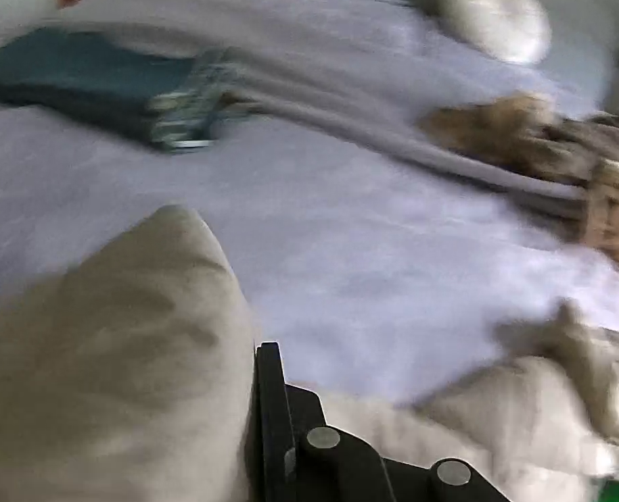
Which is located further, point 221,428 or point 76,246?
point 76,246

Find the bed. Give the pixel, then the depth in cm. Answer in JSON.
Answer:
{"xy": [39, 205], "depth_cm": 29.6}

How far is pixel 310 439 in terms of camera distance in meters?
0.077

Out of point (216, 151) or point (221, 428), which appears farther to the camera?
point (216, 151)

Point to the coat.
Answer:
(579, 448)

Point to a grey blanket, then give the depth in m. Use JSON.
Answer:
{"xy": [308, 90], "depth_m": 0.548}

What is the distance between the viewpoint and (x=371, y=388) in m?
0.275

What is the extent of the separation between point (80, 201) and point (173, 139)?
131 mm

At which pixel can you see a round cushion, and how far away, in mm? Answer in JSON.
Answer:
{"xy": [486, 11], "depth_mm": 1005}

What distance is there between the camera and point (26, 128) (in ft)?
1.187

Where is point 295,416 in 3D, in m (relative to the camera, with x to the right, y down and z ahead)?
(-0.002, 0.037, 0.088)

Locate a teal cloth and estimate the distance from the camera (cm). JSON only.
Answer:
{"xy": [92, 90], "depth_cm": 38.5}

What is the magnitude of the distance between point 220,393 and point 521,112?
0.598 metres

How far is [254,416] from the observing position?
0.087 meters

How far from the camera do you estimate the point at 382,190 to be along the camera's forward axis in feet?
1.506

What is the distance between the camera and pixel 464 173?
1.697ft

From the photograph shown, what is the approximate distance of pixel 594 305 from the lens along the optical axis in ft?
1.418

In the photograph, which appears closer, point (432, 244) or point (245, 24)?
point (432, 244)

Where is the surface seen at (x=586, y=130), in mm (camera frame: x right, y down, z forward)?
(398, -163, 474)

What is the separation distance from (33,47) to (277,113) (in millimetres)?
362

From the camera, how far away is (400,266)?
374 mm

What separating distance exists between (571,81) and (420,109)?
100.3 centimetres
